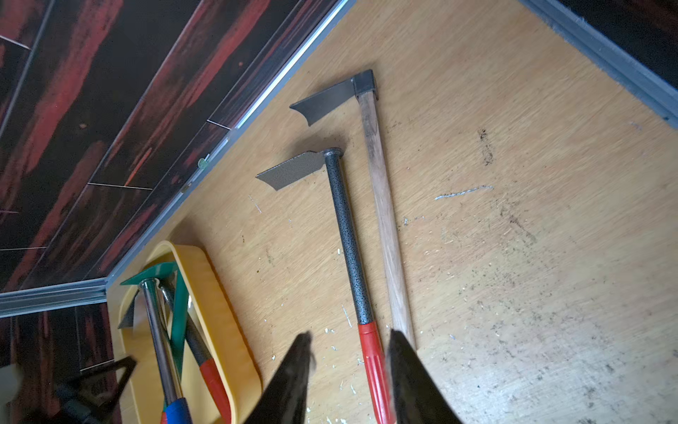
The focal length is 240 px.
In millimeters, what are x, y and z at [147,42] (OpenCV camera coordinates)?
(-278, -220, 334)

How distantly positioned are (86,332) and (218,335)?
623mm

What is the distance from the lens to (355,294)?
1.051 feet

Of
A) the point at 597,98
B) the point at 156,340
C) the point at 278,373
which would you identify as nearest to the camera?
the point at 278,373

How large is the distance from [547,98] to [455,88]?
9.9 centimetres

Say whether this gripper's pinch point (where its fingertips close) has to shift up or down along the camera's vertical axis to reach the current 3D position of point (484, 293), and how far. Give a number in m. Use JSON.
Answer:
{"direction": "down", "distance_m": 0.039}

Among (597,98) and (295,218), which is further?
(295,218)

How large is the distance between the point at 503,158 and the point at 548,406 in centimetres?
24.6

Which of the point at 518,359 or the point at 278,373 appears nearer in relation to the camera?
the point at 278,373

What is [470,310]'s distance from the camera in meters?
0.278

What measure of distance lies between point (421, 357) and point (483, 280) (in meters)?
0.118

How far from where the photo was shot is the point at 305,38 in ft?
1.495

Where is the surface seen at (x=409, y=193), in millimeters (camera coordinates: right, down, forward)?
(90, -21, 324)

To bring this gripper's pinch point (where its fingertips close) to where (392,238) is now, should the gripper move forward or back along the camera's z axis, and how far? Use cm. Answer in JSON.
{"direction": "forward", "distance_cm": 21.5}

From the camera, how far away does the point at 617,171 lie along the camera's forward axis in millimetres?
233

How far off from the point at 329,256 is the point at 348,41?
33.2 centimetres

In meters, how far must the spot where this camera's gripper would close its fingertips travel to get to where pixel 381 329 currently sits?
0.255

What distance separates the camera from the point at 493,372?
26.2cm

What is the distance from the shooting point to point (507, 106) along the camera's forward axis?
28.1 cm

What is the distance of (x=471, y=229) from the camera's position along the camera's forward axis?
286mm

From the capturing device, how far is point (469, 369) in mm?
273

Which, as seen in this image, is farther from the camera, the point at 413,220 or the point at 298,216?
the point at 298,216

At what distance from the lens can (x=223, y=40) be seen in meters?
0.383

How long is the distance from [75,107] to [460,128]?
21.58 inches

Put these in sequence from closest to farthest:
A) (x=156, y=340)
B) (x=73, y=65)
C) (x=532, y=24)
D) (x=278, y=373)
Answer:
(x=278, y=373)
(x=532, y=24)
(x=73, y=65)
(x=156, y=340)

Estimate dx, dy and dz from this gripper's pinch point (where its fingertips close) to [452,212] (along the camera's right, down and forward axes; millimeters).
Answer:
(136, -48, 202)

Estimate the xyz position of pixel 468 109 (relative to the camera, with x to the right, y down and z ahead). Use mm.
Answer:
(158, -119, 301)
